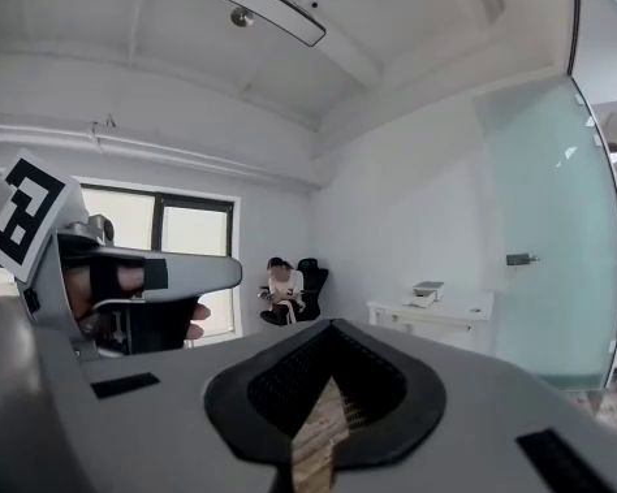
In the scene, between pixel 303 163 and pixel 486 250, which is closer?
pixel 486 250

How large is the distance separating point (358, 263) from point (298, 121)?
2248mm

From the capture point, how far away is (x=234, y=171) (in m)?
2.050

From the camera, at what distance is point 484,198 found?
1.125 meters

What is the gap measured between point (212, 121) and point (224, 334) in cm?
257.3

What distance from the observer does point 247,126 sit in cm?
217.8

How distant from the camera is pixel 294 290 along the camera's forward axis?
6.873 feet

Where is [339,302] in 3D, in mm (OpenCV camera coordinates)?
(367, 694, 2380)

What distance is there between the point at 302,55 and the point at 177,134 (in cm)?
167.2

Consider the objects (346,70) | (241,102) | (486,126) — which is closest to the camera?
(486,126)

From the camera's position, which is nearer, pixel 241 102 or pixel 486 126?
pixel 486 126

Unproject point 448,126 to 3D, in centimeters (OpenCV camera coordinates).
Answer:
(122.0, -104.2, 127.9)

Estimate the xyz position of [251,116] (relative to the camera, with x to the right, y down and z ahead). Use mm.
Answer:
(-775, -1660, 2205)

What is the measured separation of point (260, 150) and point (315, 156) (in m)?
0.850

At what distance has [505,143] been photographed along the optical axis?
3.015 ft

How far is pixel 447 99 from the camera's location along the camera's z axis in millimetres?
1241

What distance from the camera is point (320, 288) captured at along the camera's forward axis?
240.3 centimetres

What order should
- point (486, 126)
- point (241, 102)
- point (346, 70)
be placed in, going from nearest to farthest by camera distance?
point (486, 126) < point (346, 70) < point (241, 102)

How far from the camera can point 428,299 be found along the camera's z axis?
1.111 metres

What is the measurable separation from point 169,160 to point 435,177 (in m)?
2.628

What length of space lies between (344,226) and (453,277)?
4.294 ft

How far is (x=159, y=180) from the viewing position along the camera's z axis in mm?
1831

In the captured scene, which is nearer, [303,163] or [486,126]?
[486,126]
